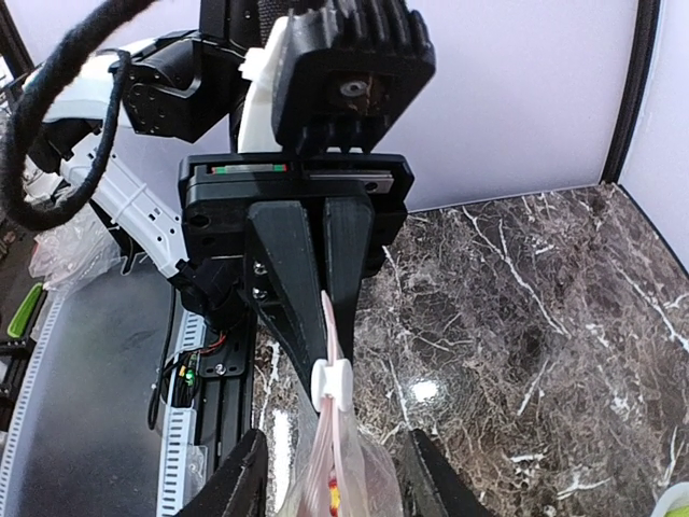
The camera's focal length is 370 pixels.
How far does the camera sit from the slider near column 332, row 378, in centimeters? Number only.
11.3

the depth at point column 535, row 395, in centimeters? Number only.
37.6

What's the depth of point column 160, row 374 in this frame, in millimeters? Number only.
480

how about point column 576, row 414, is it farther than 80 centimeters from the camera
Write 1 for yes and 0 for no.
0

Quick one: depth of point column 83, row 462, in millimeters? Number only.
398

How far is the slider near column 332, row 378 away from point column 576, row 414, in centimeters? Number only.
39.8

